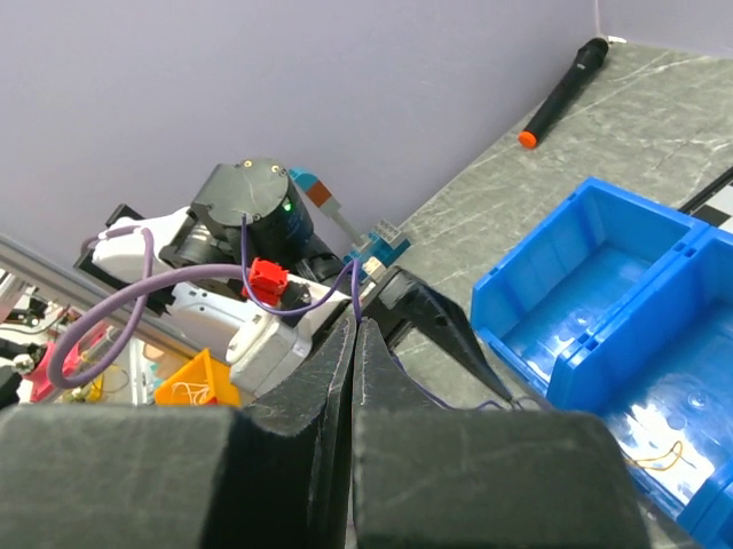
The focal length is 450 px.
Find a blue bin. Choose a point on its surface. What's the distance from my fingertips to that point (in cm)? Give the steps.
Where the fingertips would meet: at (359, 328), depth ≈ 14.9 cm
Blue bin: at (609, 240), depth ≈ 61.2 cm
Forward = object depth - fingertip depth = 61.2 - 14.9 = 46.3 cm
Right of the fingertips ≈ 32.6 cm
Down from the fingertips ≈ -6.2 cm
Straight-line distance = sqrt(forward^2 + right^2 + down^2) = sqrt(46.3^2 + 32.6^2 + (-6.2)^2) = 57.0 cm
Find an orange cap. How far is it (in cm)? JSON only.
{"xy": [528, 140], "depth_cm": 78.9}
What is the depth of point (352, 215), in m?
0.856
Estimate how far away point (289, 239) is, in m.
0.297
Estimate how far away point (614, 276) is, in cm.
58.8
